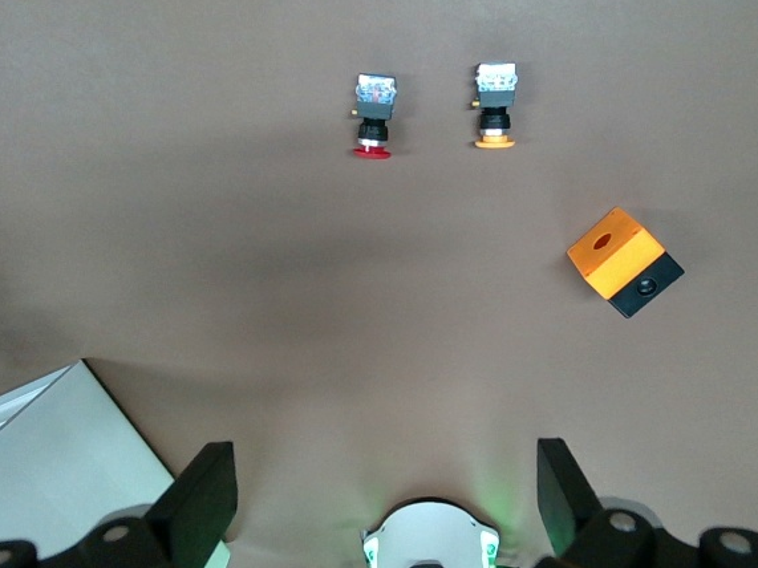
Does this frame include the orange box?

yep

